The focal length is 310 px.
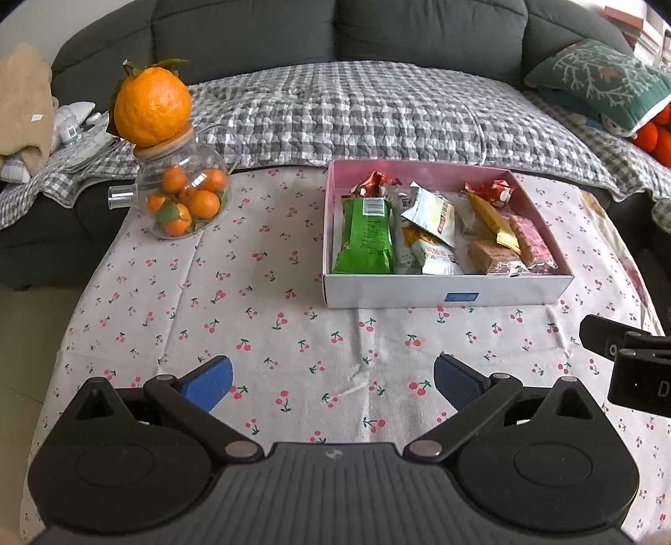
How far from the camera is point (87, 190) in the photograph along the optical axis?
0.451 meters

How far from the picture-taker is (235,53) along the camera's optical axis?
27.01 inches

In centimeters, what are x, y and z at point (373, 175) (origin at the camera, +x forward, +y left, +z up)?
(35.9, -4.9, 13.2)

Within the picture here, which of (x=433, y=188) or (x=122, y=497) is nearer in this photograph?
(x=122, y=497)

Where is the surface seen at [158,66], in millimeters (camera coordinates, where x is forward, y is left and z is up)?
(257, 206, 258)

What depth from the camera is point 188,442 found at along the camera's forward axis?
0.191 feet

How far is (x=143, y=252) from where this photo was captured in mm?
363

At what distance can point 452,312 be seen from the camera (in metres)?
0.278

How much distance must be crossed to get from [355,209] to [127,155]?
44.9cm

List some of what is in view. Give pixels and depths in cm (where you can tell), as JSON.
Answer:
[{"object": "box", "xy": [445, 289], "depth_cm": 26.1}, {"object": "glass jar", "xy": [185, 197]}, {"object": "big orange", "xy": [152, 108], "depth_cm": 25.4}, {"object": "cherry-print tablecloth", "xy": [252, 302], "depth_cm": 30.5}]

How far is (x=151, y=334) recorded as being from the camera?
0.284m

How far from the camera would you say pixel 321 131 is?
1.365 ft

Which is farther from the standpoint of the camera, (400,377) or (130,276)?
(130,276)

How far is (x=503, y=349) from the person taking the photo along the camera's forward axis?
25.0cm

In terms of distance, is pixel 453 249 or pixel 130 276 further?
pixel 130 276

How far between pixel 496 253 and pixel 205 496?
0.281m

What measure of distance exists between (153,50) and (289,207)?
0.865 meters

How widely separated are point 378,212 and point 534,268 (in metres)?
0.167
